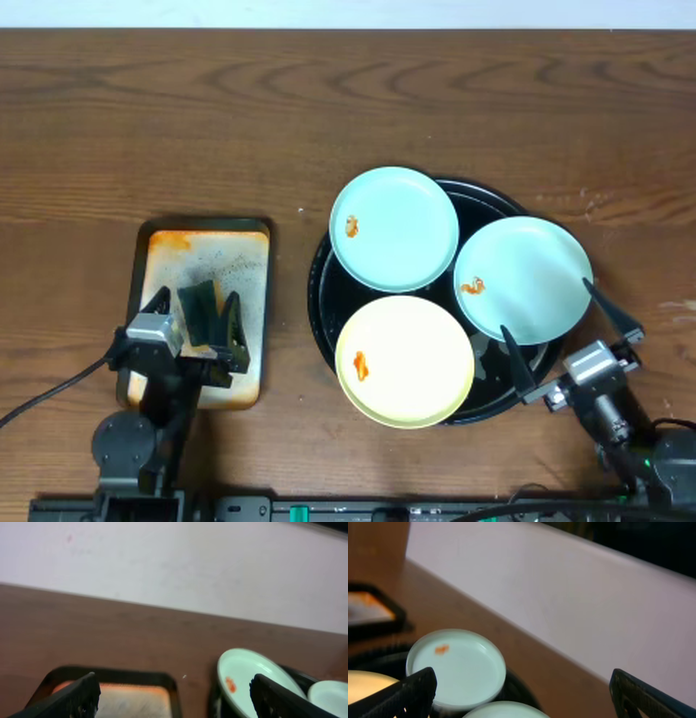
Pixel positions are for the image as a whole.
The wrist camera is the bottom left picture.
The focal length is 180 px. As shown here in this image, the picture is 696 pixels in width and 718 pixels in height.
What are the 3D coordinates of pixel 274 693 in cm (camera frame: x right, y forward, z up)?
(4.2, 7.4, -3.1)

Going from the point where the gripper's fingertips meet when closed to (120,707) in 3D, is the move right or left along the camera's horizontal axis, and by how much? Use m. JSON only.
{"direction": "left", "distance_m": 0.080}

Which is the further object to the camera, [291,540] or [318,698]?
[291,540]

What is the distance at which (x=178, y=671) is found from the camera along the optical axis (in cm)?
36.7

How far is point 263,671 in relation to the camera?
1.312 feet

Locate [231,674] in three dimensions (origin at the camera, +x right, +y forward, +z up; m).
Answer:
(0.116, 0.363, -0.111)

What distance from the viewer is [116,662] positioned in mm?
348

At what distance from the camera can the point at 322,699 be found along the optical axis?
369 millimetres

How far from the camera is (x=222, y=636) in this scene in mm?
546

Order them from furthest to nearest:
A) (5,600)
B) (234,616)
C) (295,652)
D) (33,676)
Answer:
(234,616) → (295,652) → (5,600) → (33,676)

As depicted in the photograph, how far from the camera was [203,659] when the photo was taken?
0.424 metres

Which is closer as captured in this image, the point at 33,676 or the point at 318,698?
the point at 33,676

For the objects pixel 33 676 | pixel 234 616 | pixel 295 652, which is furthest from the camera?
pixel 234 616

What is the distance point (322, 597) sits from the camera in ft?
2.397

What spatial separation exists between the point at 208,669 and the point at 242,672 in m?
0.073

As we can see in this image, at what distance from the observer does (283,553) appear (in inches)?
24.04

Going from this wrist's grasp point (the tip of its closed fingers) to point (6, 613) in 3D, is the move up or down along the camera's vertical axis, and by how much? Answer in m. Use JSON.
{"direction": "up", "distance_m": 0.050}

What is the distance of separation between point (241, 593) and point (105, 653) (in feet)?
1.703

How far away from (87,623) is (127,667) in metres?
0.184

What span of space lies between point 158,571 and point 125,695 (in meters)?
0.406

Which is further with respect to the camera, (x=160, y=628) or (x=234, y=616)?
(x=234, y=616)

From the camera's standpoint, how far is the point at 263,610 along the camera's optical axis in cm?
71.9

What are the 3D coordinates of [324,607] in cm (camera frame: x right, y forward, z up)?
(64.9, 75.7, 5.7)

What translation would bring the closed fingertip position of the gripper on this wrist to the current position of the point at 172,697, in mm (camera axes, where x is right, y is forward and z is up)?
(-4, 199, -94)

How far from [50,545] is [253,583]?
2.170ft

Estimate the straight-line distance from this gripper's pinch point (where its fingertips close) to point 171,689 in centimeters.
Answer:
21.7

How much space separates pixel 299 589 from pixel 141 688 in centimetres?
71.8
